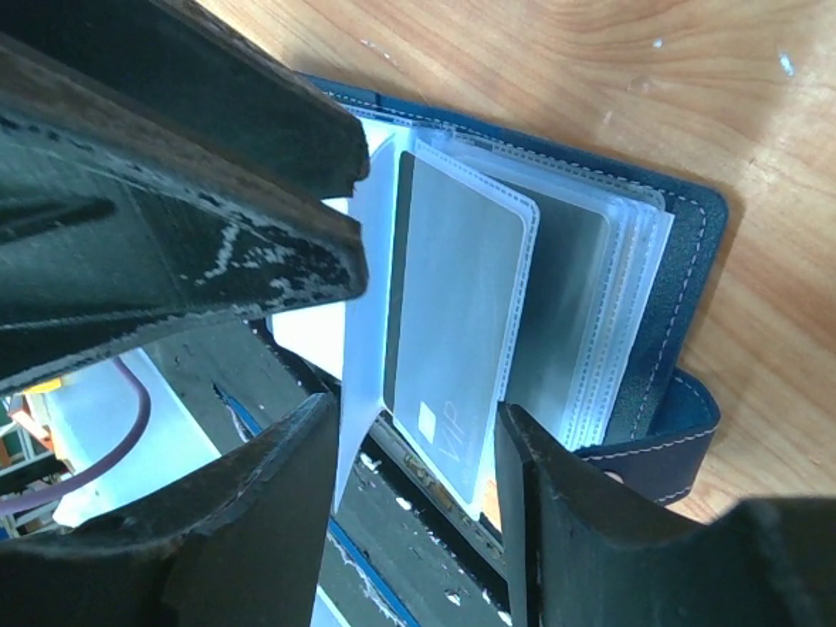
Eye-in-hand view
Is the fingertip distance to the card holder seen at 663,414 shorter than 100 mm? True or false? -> true
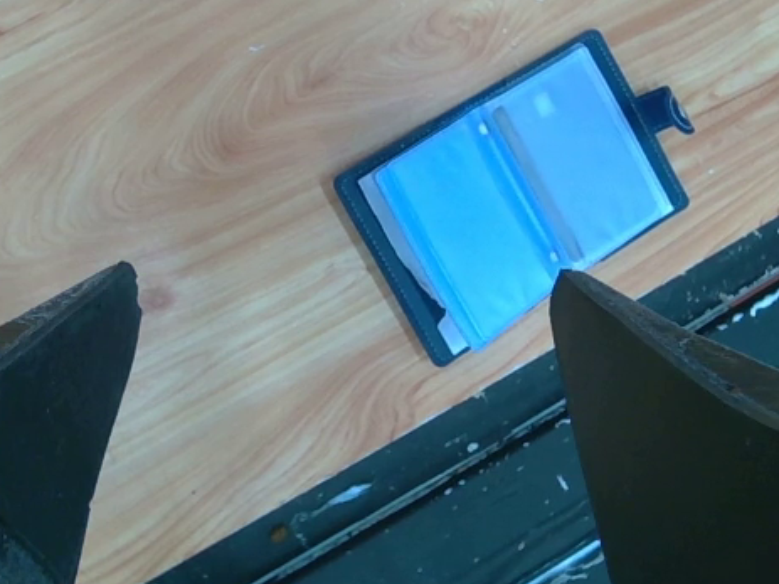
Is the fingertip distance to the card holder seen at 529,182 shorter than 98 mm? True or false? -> false
